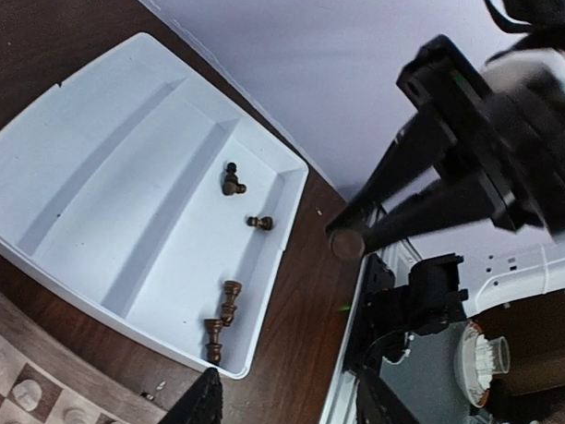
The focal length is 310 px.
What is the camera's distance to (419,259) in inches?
23.87

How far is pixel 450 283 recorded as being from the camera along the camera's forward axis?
1.040 feet

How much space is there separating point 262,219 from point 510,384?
2.653 metres

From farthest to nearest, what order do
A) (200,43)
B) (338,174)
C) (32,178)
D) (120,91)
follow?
1. (338,174)
2. (200,43)
3. (120,91)
4. (32,178)

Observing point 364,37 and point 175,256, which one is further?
point 364,37

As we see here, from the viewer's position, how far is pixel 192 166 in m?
0.319

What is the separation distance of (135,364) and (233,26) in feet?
1.539

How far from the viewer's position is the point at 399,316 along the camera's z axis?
1.199 ft

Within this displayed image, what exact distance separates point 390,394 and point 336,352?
311 mm

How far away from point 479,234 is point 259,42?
20.90 inches

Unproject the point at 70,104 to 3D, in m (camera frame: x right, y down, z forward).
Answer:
(-0.206, -0.106, 0.243)

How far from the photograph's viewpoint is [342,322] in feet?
1.258

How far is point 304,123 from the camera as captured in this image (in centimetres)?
50.6

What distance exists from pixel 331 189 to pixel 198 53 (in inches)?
11.62

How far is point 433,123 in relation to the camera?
11.4cm

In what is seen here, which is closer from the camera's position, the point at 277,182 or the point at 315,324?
the point at 315,324

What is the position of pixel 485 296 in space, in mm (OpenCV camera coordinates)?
(226, 93, 287)

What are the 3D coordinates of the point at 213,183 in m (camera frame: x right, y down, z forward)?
(-0.075, -0.031, 0.331)

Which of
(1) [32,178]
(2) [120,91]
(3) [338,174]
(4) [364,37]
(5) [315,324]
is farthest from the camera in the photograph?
(3) [338,174]

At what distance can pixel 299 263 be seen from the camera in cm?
37.5

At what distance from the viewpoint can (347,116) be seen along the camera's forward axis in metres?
0.473

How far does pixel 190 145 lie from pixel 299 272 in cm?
19.4

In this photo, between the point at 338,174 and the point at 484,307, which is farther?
the point at 338,174
